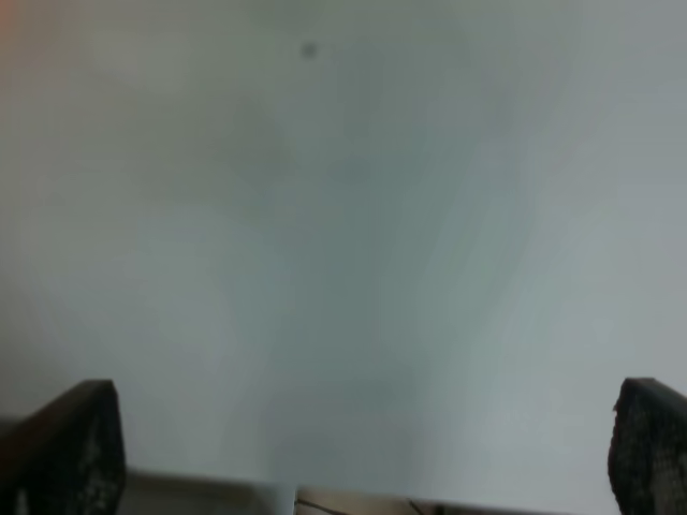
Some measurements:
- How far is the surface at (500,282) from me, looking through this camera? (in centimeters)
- about 33.6 centimeters
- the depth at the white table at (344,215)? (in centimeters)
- about 33.2 centimeters
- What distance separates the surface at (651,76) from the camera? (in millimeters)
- about 322 millimeters
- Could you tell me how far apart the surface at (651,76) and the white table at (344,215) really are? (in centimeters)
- about 16.6 centimeters
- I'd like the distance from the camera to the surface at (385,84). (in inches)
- about 12.7 inches
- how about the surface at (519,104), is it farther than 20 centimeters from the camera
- yes
